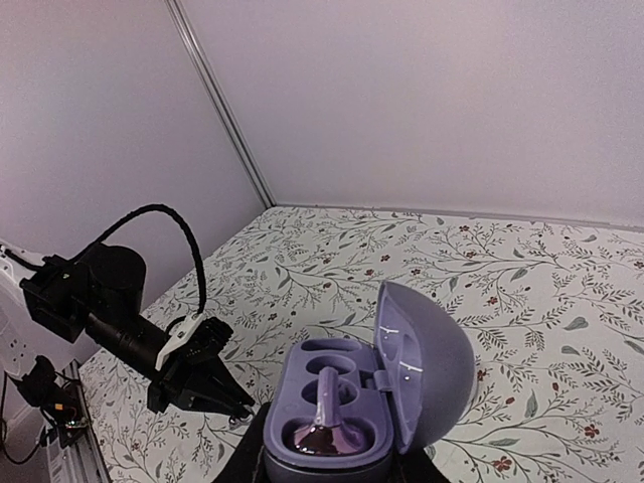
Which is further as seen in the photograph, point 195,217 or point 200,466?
point 195,217

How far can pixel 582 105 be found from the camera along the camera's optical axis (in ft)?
1.171

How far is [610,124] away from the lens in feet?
1.118

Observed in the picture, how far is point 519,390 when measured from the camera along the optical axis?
0.285 m

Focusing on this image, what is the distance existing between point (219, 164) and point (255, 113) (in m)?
0.192

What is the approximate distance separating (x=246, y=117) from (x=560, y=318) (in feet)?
2.804

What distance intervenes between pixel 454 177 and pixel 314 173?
0.366 metres

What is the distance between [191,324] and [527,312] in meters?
0.373

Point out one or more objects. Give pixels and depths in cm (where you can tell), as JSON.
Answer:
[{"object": "purple charging case", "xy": [291, 397], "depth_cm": 7.2}, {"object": "empty well", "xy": [330, 363]}]

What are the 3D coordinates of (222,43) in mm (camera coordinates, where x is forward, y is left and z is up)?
(757, 257, 503)

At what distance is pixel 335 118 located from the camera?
2.256ft

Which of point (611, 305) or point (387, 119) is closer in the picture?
point (611, 305)

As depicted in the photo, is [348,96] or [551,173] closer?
[551,173]

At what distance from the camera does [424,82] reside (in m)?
0.510

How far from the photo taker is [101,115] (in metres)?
0.691

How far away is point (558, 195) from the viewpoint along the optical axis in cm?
45.6

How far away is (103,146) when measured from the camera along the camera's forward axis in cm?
70.9

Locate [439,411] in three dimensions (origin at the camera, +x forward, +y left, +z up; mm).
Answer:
(62, -24, -35)
